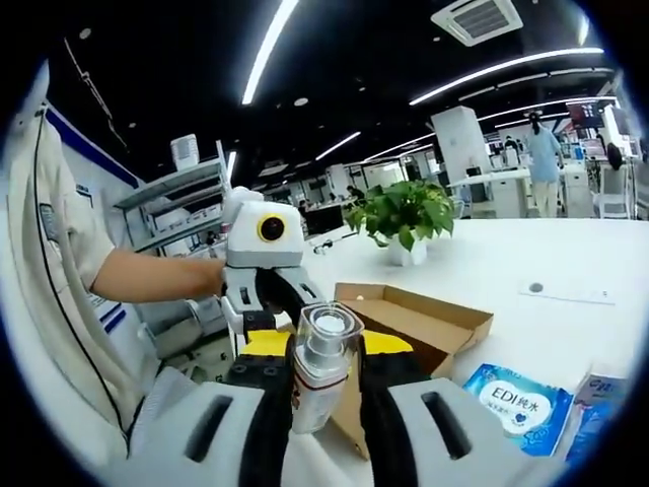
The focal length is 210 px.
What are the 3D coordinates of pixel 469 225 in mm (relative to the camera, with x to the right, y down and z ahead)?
(691, -67, 865)

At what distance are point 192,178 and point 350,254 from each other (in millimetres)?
2104

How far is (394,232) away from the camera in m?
0.655

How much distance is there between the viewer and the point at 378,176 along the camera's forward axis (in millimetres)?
5468

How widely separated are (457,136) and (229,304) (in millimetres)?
5843

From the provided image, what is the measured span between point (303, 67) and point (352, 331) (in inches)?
114.11

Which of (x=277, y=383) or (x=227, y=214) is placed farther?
(x=227, y=214)

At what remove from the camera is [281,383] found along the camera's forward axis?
0.064 meters

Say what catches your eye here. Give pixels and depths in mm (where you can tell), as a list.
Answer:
- wipes pack (522, 402)
- open box (416, 324): 332 mm

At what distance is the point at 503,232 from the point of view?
0.630 m

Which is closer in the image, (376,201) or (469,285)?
(469,285)

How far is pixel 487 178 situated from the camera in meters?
2.439

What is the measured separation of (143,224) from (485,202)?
21.485 ft

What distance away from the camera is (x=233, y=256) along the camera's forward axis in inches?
7.21

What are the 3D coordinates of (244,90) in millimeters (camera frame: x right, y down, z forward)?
(-928, -1711, 1896)

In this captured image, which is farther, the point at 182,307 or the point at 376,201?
the point at 182,307

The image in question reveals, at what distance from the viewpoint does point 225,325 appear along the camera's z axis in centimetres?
212.4

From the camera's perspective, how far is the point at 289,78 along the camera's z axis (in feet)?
7.132
